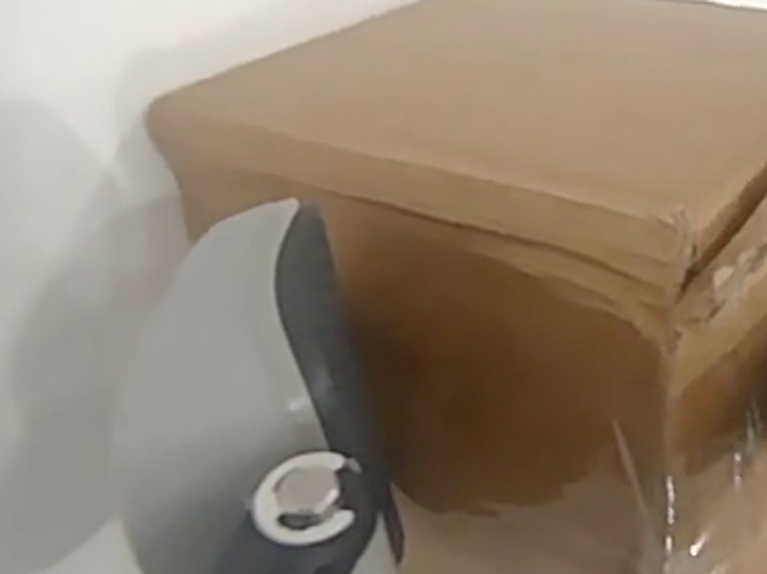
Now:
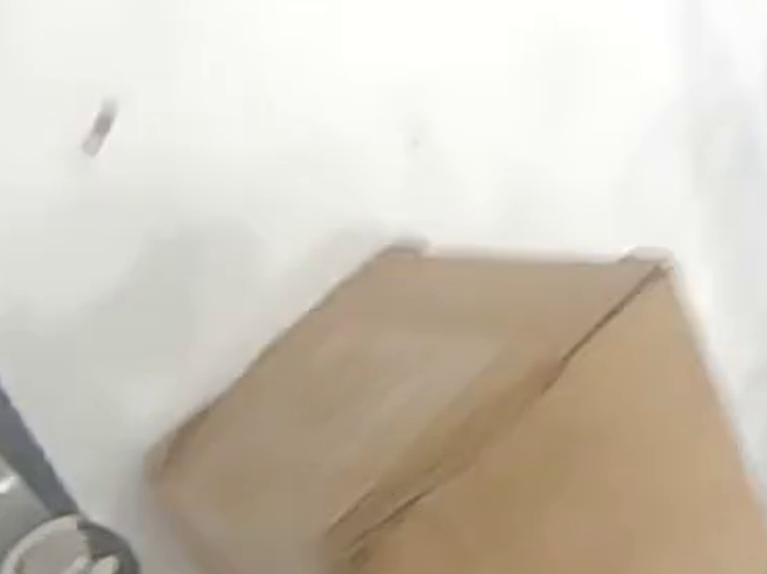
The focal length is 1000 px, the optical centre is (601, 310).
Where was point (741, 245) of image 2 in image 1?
hidden
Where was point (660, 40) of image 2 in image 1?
hidden
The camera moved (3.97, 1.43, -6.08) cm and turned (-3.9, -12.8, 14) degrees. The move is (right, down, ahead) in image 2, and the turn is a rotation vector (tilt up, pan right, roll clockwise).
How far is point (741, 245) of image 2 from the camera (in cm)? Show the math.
In image 1: hidden, so can't triangulate
Depth by eye ~ 37.6 cm
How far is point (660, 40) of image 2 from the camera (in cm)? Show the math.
In image 1: hidden, so can't triangulate
Depth by eye ~ 32.7 cm
